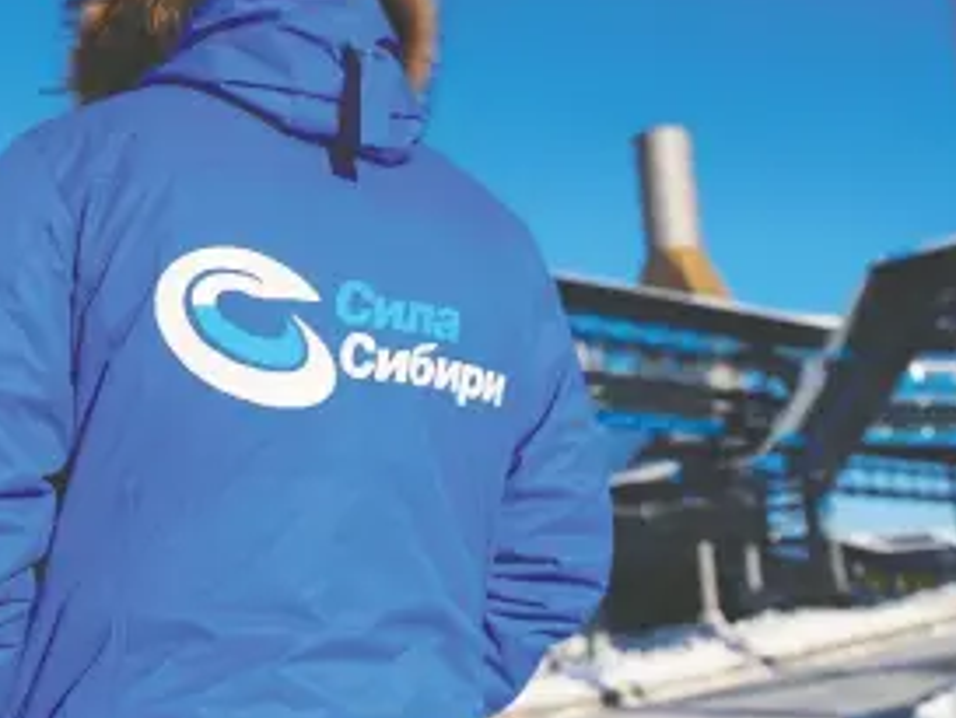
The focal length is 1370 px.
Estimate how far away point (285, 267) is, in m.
1.09
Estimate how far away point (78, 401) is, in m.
1.08
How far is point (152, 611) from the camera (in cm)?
105.3
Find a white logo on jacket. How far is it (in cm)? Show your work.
Position in the image: (299, 344)
Edges: (155, 306), (506, 376)
Apparent size = sqrt((506 - 155)**2 + (376 - 306)**2) = 358 px
Actual size ~ 28.2 cm
Depth = focal length * actual size / apparent size = 1370 * 28.2 / 358 = 107.9 cm
